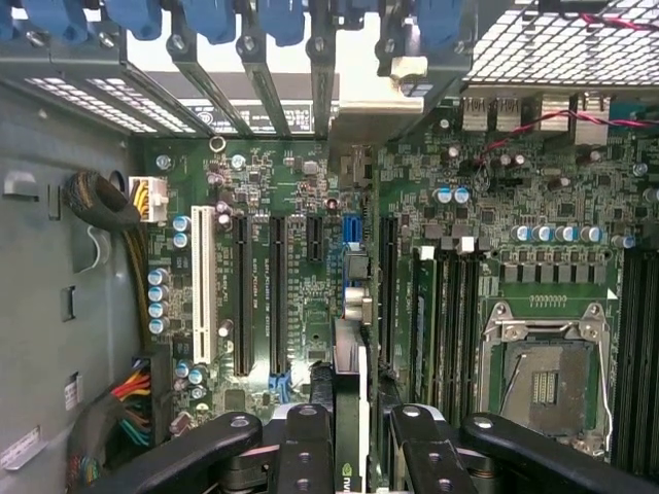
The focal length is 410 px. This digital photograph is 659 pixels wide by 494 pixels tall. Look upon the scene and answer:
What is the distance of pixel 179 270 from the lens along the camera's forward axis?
226 millimetres

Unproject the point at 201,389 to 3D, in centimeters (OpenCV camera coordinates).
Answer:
(-7.3, 7.9, 23.2)

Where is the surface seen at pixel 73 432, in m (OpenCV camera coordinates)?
(-0.109, 0.077, 0.171)

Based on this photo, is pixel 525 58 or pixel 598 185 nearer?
pixel 525 58

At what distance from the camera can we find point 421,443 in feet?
0.295

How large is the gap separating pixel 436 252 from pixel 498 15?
0.120 metres

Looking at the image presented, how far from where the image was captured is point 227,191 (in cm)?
22.7

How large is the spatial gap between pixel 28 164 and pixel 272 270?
121 millimetres

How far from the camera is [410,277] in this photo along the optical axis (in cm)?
23.2

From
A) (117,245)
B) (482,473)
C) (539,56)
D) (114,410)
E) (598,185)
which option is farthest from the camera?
(598,185)

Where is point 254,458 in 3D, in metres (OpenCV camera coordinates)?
(-0.017, 0.047, 0.092)

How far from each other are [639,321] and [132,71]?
0.934ft

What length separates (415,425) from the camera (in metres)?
0.099

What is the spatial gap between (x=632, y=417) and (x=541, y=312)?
0.284 ft

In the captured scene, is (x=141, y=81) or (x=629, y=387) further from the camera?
(x=629, y=387)

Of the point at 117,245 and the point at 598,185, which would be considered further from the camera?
the point at 598,185

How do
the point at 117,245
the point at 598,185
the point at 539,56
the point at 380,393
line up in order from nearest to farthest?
the point at 380,393 → the point at 539,56 → the point at 117,245 → the point at 598,185

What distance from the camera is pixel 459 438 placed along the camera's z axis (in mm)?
98

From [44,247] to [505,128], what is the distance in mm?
220

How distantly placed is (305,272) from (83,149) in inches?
4.86

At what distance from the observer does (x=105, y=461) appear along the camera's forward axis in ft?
0.582

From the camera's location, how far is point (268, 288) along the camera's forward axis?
23.1 cm

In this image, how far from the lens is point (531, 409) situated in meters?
0.238
